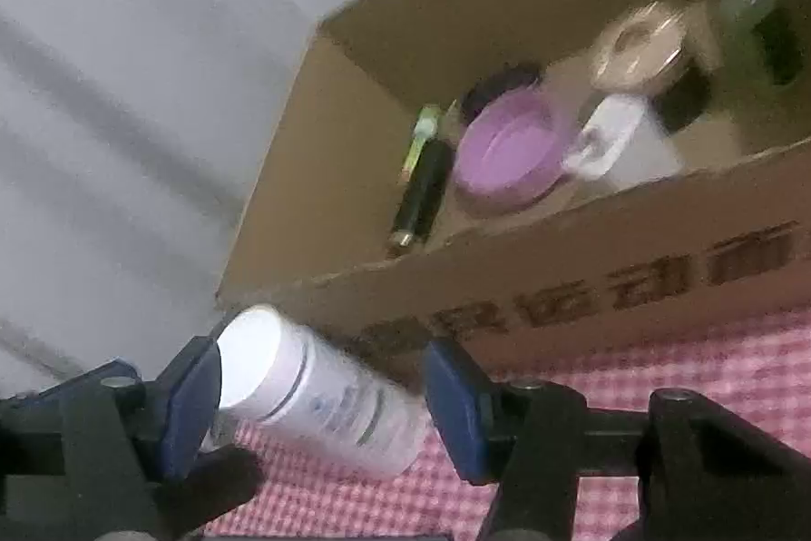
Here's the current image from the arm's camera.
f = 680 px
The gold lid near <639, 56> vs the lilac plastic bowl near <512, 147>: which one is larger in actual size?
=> the lilac plastic bowl
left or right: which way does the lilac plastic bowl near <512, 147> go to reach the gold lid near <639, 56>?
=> right
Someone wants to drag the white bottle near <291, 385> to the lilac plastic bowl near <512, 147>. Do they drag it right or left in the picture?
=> right
